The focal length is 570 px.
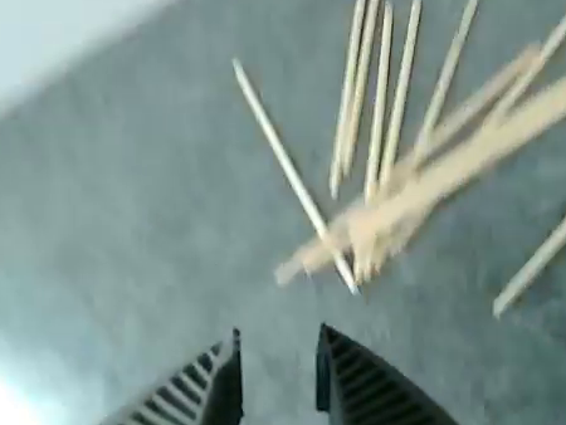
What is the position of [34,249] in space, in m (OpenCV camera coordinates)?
(-0.150, 0.023, 0.348)

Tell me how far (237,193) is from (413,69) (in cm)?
11.2

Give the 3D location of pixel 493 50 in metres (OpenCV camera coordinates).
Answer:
(0.103, -0.079, 0.283)

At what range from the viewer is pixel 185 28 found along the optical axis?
0.347 meters

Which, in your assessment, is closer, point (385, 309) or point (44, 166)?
point (385, 309)

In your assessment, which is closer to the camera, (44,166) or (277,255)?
(277,255)

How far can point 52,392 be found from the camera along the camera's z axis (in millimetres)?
306

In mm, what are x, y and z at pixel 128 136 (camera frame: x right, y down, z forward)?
(-95, -47, 357)

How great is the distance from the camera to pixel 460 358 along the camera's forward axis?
0.790 ft

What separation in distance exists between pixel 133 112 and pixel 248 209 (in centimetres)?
10.9

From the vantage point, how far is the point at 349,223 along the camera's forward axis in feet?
0.889

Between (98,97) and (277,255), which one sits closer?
(277,255)

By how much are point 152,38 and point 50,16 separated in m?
0.085

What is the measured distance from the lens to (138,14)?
14.24 inches

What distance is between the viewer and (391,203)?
0.268 metres

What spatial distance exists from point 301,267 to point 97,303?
124 mm

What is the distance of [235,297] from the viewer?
28.6 cm

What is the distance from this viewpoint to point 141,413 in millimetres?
97

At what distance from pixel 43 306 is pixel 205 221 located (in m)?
0.112

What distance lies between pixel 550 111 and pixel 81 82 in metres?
0.278

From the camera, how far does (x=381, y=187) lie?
0.896 ft
